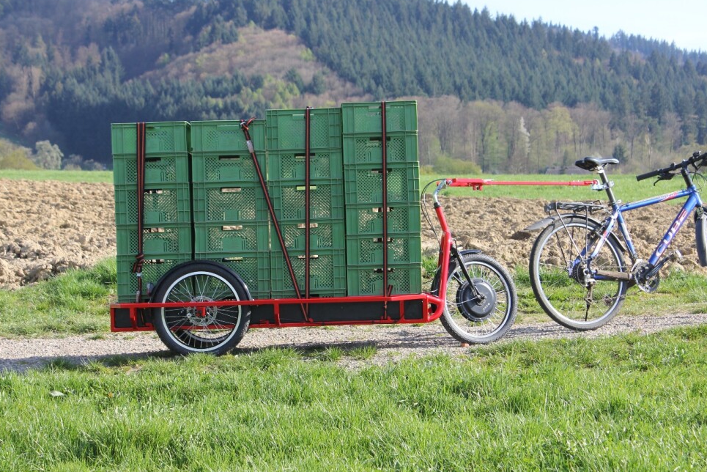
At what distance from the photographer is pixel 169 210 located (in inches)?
269

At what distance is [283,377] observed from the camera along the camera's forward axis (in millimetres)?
5506

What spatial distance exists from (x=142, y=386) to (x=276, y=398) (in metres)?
0.98

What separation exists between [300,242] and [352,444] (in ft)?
9.54

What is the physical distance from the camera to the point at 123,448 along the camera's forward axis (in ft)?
13.6

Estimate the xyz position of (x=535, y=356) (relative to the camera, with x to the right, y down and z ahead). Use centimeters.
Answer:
(135, 90, 613)

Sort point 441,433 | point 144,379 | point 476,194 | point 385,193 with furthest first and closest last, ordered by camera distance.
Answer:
1. point 476,194
2. point 385,193
3. point 144,379
4. point 441,433

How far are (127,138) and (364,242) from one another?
2.17m

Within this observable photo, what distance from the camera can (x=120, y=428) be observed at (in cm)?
429

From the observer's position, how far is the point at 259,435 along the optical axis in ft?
13.9

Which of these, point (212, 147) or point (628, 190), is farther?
point (628, 190)

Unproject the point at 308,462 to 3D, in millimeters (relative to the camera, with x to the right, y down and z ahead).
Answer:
(-211, 1066, 3866)

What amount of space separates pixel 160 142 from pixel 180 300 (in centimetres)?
134

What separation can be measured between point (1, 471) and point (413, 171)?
3.92 meters

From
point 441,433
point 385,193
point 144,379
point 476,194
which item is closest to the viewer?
point 441,433

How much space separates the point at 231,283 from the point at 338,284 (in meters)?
0.90

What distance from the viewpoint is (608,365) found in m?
5.77

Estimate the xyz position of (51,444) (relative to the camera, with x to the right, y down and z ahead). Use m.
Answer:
(-1.56, 1.08, 4.20)

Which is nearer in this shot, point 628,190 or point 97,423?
point 97,423

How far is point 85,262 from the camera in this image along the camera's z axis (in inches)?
449

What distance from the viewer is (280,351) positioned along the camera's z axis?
6636 millimetres

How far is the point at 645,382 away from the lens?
5.07m

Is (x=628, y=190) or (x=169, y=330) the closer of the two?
(x=169, y=330)
